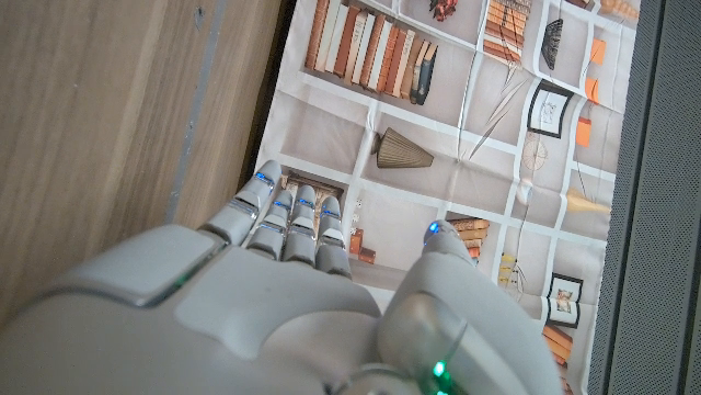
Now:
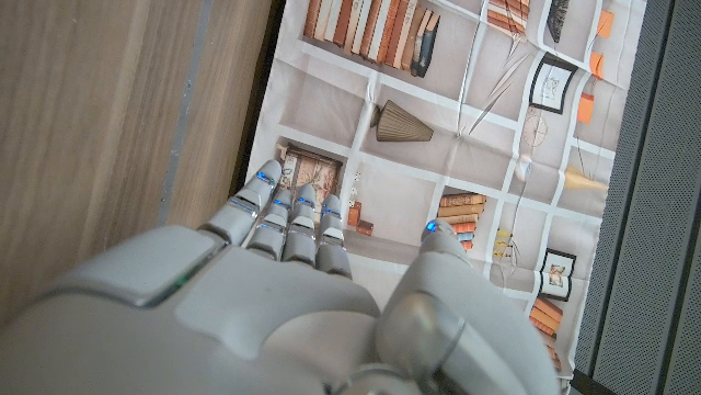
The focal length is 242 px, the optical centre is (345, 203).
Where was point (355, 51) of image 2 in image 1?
[355, 80]
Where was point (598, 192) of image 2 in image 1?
[601, 215]
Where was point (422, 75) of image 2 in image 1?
[421, 102]
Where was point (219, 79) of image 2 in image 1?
[221, 115]
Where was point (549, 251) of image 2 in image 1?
[555, 276]
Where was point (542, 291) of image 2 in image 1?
[550, 318]
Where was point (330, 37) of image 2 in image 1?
[330, 68]
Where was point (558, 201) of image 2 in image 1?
[561, 224]
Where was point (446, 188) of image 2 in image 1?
[448, 213]
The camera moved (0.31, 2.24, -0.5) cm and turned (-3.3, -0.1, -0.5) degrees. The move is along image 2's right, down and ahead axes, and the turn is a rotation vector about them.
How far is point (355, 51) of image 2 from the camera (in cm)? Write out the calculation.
Match in image 1: (355, 80)
Lens distortion: small, but non-square pixels can throw off triangulation
Estimated depth ~ 46.6 cm
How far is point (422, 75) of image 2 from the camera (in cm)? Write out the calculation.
Match in image 1: (421, 102)
Lens distortion: small, but non-square pixels can throw off triangulation
Estimated depth ~ 49.5 cm
